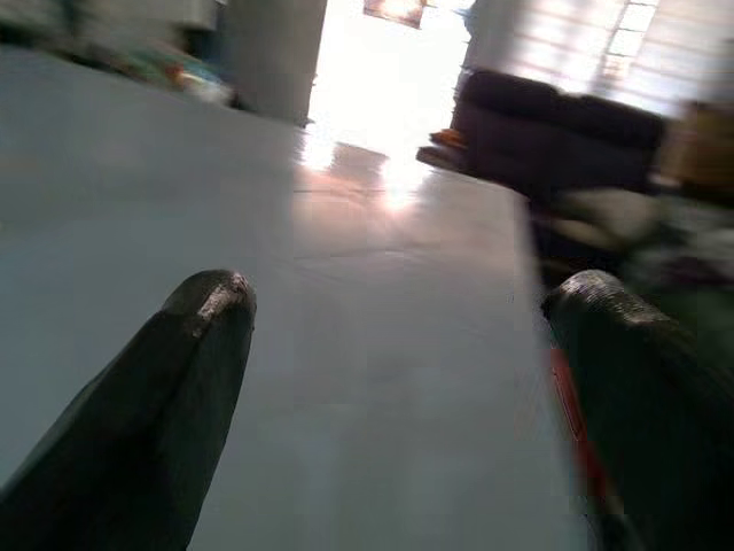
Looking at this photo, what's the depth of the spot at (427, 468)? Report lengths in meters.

0.200 meters

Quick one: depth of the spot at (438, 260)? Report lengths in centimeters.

42.6 centimeters

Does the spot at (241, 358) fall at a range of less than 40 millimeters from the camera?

no

